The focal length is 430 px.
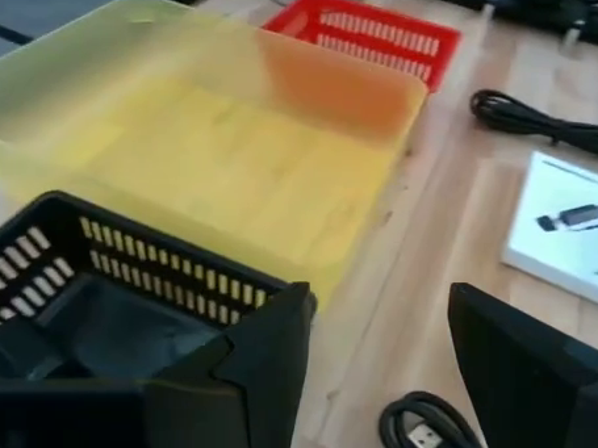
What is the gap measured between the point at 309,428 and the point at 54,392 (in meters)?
0.197

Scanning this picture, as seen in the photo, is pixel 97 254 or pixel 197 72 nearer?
pixel 97 254

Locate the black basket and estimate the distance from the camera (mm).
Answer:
[66, 315], 245 mm

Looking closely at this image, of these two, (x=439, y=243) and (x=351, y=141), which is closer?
(x=439, y=243)

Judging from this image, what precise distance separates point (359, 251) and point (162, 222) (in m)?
0.127

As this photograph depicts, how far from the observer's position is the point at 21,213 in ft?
0.735

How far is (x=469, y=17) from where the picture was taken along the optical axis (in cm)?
52.5

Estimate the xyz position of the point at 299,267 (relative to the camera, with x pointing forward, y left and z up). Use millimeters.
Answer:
(192, -1, -19)

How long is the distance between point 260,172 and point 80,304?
0.481ft

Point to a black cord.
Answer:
(427, 428)

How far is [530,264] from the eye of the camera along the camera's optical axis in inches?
10.45

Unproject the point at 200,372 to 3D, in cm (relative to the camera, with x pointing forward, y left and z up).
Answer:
(6.3, 1.4, -2.2)

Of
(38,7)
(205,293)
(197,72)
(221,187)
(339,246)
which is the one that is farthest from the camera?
(38,7)

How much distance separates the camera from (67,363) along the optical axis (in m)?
0.201

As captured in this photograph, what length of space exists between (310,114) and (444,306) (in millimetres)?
196

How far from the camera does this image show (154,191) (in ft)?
1.020

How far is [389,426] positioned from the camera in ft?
0.651

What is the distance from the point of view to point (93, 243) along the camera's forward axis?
242mm

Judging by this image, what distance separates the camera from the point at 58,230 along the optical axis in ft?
0.780
